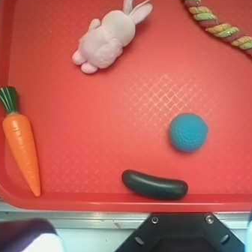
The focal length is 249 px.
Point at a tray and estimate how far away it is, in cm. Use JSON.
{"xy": [119, 115], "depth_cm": 28.2}
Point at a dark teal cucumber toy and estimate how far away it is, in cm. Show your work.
Pixel: (154, 184)
Edge pixels: (122, 180), (186, 193)
Apparent size = sqrt((186 - 122)^2 + (193 - 180)^2) = 65 px
Real size: about 6.9 cm
Distance from the camera = focal length * real size / apparent size = 249 * 6.9 / 65 = 26.4 cm
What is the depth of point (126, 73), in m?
0.28
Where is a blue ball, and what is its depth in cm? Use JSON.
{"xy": [188, 132], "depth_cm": 24.6}
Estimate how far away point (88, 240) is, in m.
0.28
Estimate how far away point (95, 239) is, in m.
0.28
